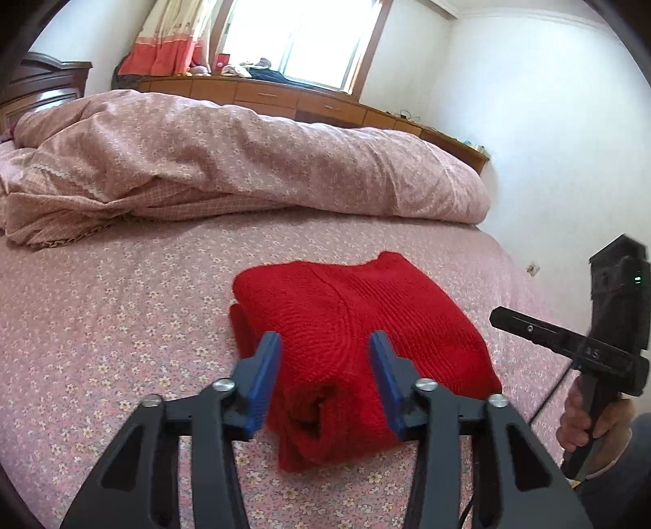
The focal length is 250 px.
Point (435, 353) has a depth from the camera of 18.0 centimeters.
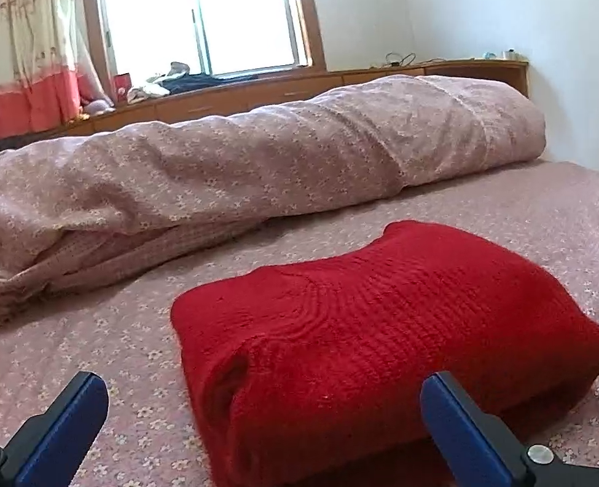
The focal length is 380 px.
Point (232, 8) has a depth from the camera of 233.2 centimeters.
